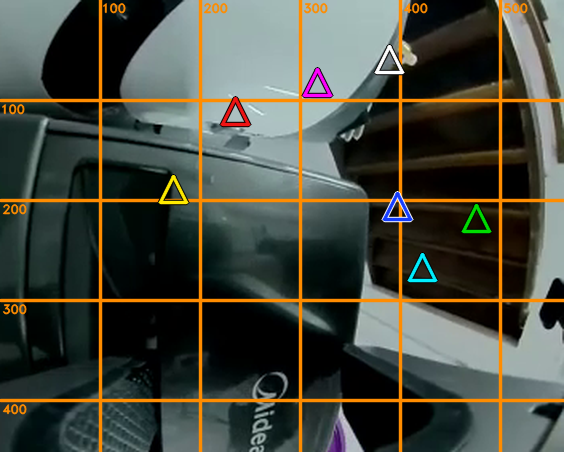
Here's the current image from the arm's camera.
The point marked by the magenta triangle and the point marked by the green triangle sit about 53.5 inches from each other.
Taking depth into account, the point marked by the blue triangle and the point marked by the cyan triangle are 18.8 inches apart.
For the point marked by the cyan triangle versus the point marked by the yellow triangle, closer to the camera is the point marked by the yellow triangle.
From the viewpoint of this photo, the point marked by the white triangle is 12.2 inches away.
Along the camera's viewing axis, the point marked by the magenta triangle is 11.9 inches out.
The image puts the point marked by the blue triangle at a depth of 60.6 inches.
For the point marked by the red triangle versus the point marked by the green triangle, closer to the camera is the point marked by the red triangle.
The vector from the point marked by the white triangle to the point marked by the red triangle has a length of 9.6 inches.
